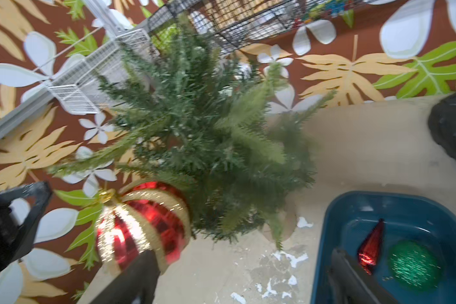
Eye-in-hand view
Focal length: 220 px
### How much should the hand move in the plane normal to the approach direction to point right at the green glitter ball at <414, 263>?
0.220 m right / 0.171 m down

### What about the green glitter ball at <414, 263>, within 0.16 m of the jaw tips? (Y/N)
N

